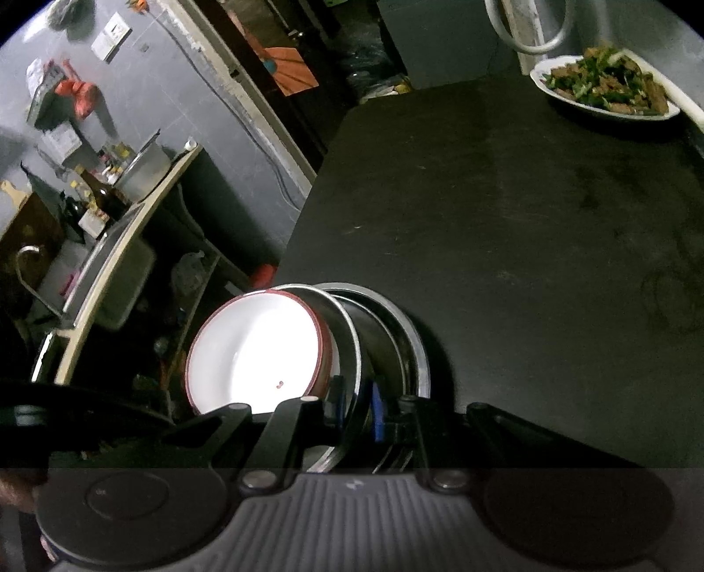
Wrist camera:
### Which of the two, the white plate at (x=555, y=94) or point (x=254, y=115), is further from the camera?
point (x=254, y=115)

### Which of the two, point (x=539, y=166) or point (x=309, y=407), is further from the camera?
point (x=539, y=166)

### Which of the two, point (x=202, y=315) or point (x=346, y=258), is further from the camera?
point (x=202, y=315)

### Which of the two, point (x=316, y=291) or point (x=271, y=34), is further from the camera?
point (x=271, y=34)

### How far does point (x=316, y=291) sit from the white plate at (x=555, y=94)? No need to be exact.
0.35 m

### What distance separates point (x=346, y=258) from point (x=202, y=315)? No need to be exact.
1.07 m

